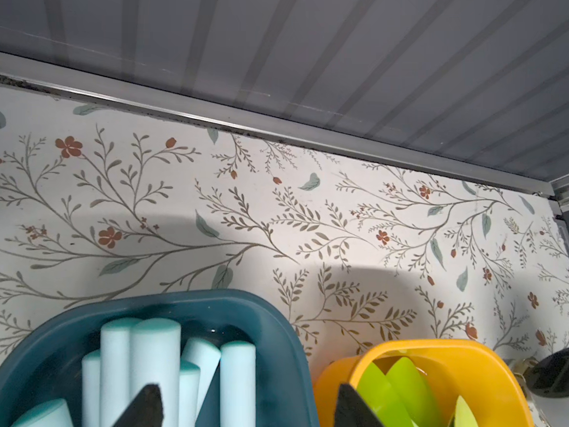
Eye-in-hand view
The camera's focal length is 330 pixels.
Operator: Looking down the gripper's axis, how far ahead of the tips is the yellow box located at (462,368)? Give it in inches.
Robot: 4.8 inches
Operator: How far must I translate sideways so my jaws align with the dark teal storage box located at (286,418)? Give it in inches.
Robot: 1.0 inches to the right
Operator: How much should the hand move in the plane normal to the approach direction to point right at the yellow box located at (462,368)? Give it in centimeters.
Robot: 17.6 centimeters to the right / 13.7 centimeters down
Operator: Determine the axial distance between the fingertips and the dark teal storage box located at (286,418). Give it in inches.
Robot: 2.6 inches
